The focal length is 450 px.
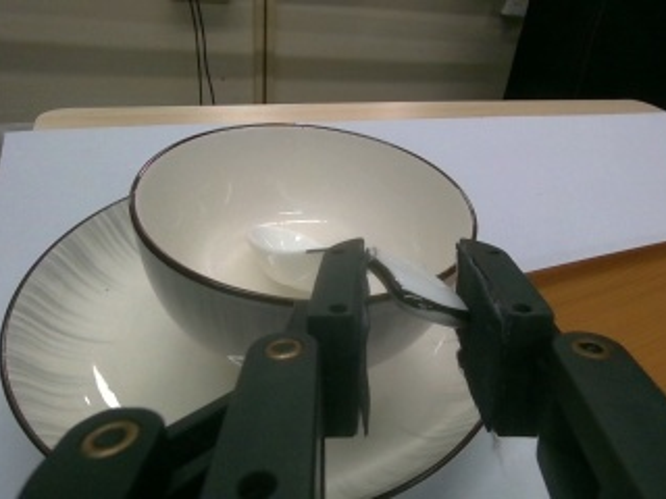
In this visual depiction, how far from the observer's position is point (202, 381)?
6.77 inches

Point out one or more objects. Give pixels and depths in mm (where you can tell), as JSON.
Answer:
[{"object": "white spoon", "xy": [286, 252]}, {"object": "cream bowl", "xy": [240, 196], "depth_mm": 194}]

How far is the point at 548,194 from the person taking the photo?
0.333 meters

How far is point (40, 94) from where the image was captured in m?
1.183

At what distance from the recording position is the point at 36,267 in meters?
0.173

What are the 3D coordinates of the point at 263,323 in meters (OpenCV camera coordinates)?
(-0.015, 0.016, 0.100)

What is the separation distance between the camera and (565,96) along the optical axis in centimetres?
142.4

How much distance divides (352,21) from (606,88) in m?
0.834

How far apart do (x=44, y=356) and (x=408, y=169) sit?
0.485ft

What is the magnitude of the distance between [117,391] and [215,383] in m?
0.032

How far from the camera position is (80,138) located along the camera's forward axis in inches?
12.80

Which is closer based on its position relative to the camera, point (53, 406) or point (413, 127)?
point (53, 406)

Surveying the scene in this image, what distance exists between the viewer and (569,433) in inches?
2.43

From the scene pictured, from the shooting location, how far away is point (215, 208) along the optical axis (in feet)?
0.615

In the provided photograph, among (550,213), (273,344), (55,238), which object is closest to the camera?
(273,344)

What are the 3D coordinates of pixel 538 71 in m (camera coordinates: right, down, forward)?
(0.640, -0.556, 1.359)

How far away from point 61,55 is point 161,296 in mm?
1281

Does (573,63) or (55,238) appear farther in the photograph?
(573,63)
